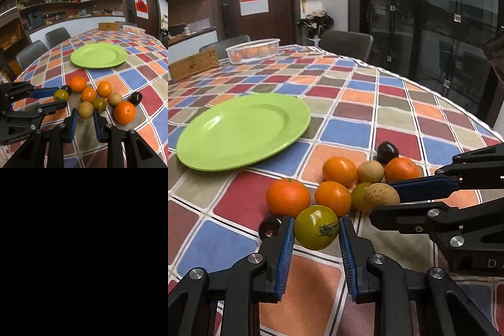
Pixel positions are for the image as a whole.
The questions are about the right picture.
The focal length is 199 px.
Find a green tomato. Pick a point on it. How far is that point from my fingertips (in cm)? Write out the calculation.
Where the fingertips would meet: at (315, 223), depth: about 13.1 cm
Green tomato: at (316, 227), depth: about 11.5 cm
Forward = object depth - fingertip depth = 11.5 - 13.1 = -1.6 cm
Right of the fingertips: about 0.0 cm
Down from the fingertips: about -0.2 cm
Straight-line distance = sqrt(forward^2 + right^2 + down^2) = sqrt((-1.6)^2 + 0.0^2 + (-0.2)^2) = 1.6 cm
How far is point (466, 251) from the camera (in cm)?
6.2
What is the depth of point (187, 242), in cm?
16.2
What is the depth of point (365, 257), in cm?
8.4
